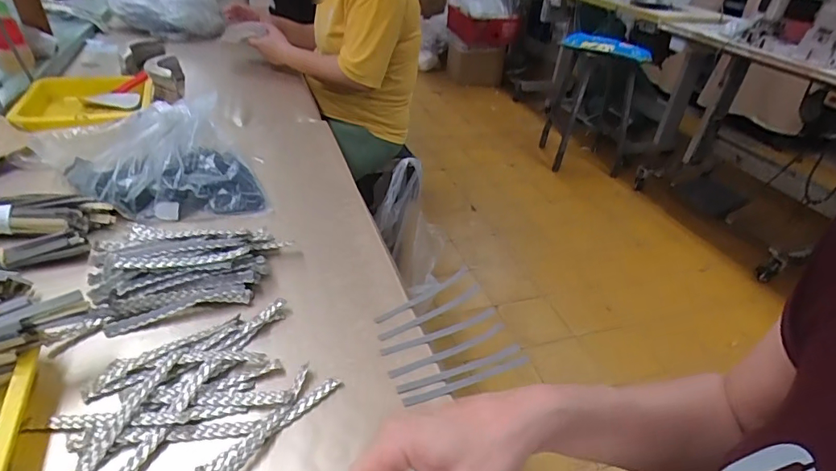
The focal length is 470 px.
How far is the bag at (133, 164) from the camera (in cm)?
64.9
